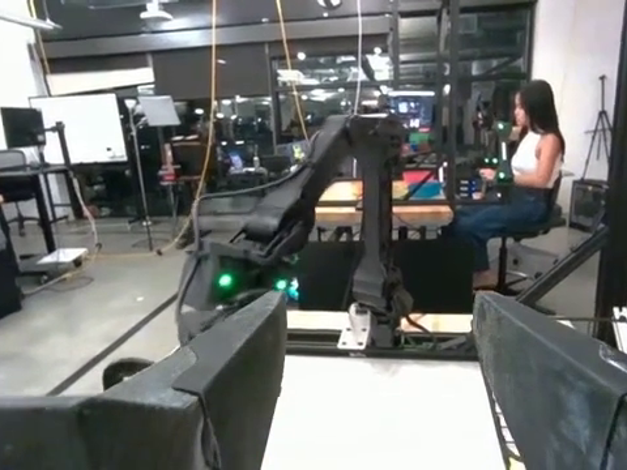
Query: Guess how far pixel (611, 35) is from the lens. In metres, please.
Result: 4.05 m
Query: Which one's nearer, pixel (63, 313) or pixel (59, 376)?
Result: pixel (59, 376)
Query: What is the depth value of pixel (571, 439)? In metres, please.
Result: 0.06 m
Query: Estimate depth: pixel (578, 286). In metres, please.
Result: 2.90 m
Query: How much distance separates the camera from pixel (430, 428)? In metres, please.
Result: 0.56 m
Query: Report the point-to-point distance between pixel (611, 35) and pixel (135, 239). In metres, please.
Result: 5.51 m
Query: Compute the norm of the vector from pixel (571, 439) to pixel (578, 286). In metres, please.
Result: 3.41 m
Query: What depth would a depth sensor at the camera report for pixel (135, 239)? In metres, please.
Result: 4.94 m
